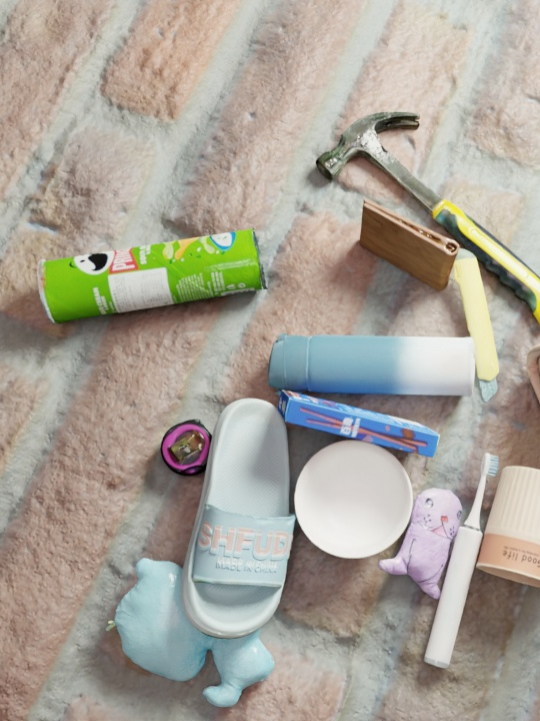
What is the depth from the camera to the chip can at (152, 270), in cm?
99.8
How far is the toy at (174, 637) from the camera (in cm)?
91.7
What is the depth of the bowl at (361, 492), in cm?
94.5
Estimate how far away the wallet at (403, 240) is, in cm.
100.0
